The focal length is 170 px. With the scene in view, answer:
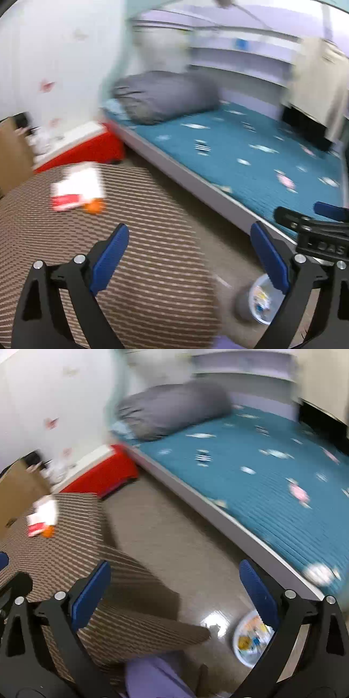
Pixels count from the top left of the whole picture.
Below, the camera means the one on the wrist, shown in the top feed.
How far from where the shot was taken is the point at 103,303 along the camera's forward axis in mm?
149

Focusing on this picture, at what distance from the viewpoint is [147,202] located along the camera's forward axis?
10.95 inches

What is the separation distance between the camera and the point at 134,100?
42.37 inches

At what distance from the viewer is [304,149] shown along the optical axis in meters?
0.948

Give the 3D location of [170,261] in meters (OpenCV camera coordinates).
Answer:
(-0.008, 0.116, 0.200)

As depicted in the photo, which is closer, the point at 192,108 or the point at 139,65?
the point at 192,108

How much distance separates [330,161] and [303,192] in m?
0.614

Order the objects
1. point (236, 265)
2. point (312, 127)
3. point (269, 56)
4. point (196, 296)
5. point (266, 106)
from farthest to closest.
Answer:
point (266, 106) > point (269, 56) > point (312, 127) > point (236, 265) > point (196, 296)

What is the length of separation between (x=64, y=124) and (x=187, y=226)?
1.517 m

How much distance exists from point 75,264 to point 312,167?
3.825ft

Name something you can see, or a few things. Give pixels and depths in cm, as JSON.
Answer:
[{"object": "striped brown table", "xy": [134, 268], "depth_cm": 19.1}, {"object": "white-and-red packet", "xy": [77, 191], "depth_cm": 27.5}, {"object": "small orange scrap", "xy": [95, 207], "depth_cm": 26.2}]

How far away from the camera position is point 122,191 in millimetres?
297

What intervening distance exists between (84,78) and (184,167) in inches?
48.27

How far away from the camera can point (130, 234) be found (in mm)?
230

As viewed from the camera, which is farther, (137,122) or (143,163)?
(143,163)

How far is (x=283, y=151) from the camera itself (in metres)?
0.914

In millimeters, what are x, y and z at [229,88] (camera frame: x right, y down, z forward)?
(595, -961, 1586)

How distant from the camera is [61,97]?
1068 mm
